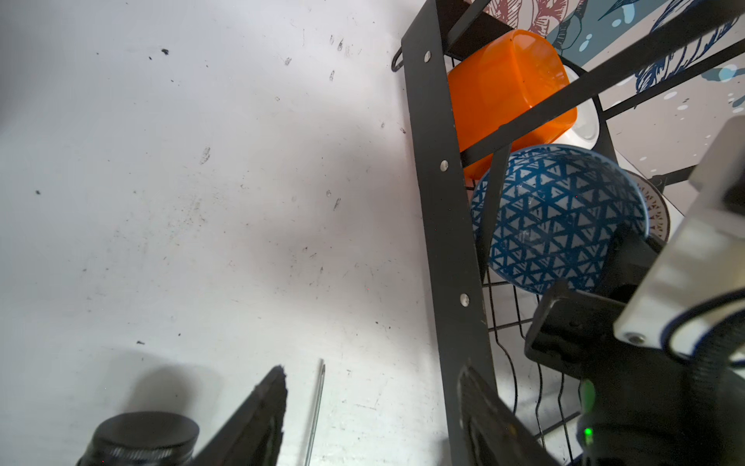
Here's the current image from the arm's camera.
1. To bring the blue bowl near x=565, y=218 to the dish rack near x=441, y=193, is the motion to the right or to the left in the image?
Left
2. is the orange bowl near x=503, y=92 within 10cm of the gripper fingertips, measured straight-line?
No
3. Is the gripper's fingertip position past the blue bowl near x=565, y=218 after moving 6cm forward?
No
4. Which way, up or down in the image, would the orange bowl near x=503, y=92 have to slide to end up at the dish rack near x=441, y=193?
Down
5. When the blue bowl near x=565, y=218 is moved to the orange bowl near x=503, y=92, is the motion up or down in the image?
Up
